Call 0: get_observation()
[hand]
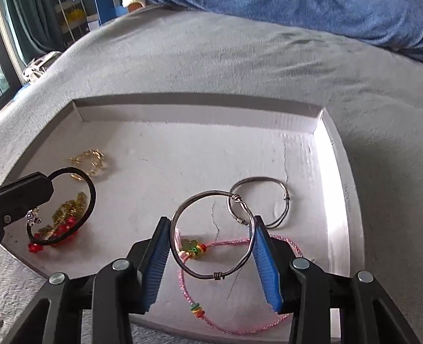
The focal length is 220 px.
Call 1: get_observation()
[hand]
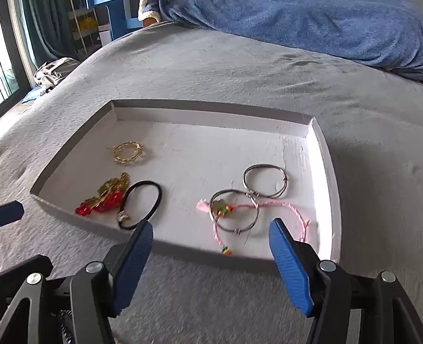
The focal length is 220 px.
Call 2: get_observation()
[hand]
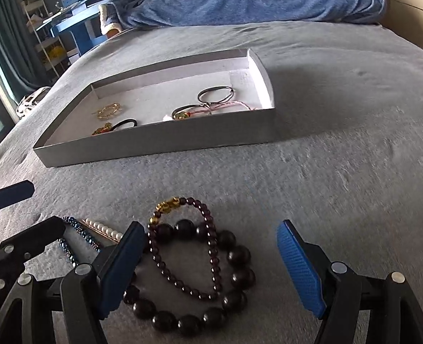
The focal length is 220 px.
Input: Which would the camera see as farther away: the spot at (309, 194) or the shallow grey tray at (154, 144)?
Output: the shallow grey tray at (154, 144)
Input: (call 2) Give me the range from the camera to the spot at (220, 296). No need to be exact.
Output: about 11 cm
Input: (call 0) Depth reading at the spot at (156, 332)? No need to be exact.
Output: about 11 cm
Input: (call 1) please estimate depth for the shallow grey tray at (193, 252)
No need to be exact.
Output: about 15 cm
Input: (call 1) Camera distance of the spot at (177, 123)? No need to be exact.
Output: about 30 cm
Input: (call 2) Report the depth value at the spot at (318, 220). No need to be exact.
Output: about 14 cm
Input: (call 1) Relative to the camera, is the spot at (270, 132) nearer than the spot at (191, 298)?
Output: no
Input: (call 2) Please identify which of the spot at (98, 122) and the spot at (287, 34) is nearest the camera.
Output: the spot at (98, 122)
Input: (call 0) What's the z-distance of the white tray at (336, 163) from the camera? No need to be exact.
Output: about 15 cm
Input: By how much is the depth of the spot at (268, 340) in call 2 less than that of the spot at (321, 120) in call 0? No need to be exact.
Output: 9 cm
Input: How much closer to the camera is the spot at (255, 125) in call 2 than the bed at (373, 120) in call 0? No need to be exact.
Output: 5 cm
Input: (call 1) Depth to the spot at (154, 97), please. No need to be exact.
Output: about 37 cm
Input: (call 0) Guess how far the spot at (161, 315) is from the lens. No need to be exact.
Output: about 11 cm
